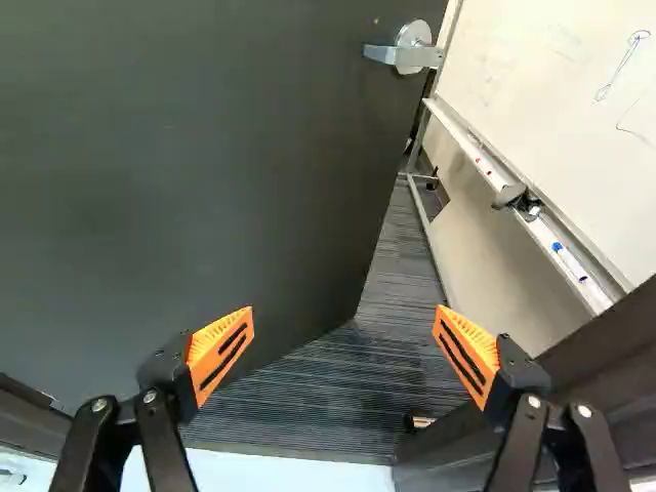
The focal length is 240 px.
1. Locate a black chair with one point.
black chair not found
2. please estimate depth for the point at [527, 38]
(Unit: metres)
0.831 m
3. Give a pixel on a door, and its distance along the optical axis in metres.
[206, 175], 0.408 m
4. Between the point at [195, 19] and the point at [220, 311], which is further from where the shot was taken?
the point at [220, 311]
